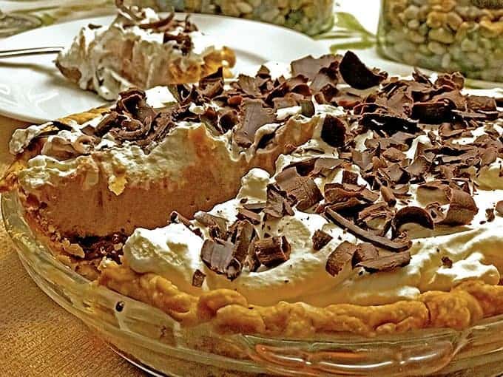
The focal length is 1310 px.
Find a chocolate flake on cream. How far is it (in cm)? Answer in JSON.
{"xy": [272, 250], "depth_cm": 51.9}
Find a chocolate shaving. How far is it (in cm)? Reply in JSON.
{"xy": [368, 233], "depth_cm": 53.0}
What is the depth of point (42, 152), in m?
0.624
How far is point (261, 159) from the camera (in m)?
0.630
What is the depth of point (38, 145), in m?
0.637
